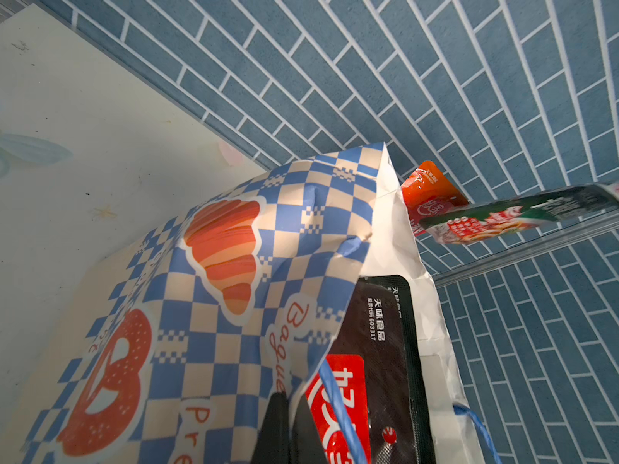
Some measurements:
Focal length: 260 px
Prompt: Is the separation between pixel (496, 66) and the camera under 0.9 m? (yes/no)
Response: yes

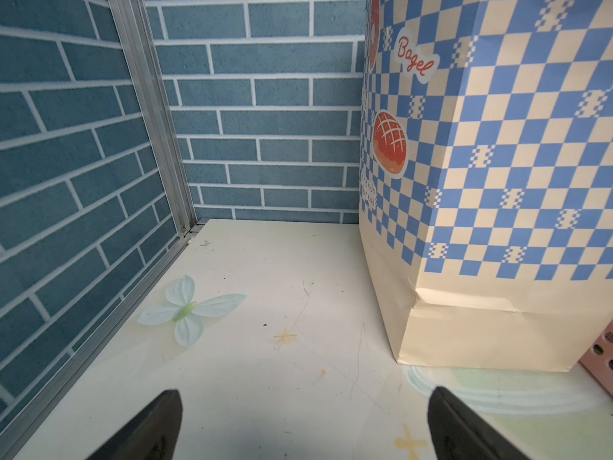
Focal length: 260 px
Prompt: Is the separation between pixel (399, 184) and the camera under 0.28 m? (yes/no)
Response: yes

